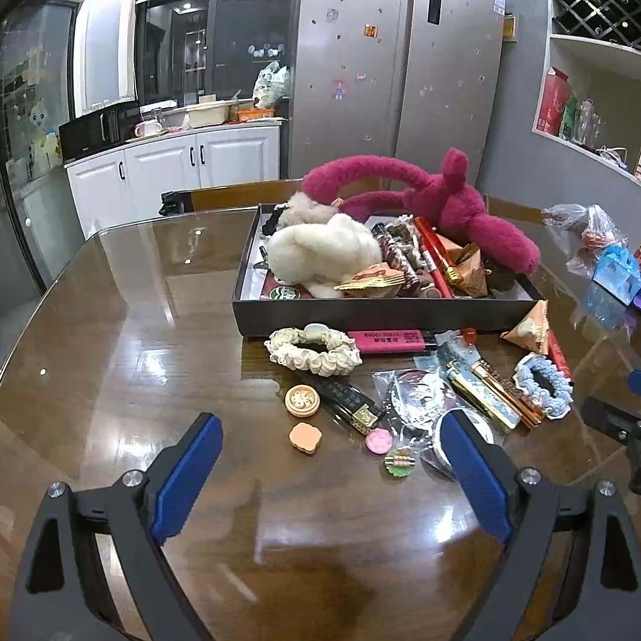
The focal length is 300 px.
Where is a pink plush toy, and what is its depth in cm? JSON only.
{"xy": [443, 198], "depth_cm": 29.6}
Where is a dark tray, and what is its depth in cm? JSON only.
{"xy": [262, 317], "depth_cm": 24.0}
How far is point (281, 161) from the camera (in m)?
1.459
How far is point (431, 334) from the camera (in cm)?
26.4
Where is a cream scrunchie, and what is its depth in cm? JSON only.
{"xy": [341, 359], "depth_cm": 21.3}
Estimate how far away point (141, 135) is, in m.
1.200
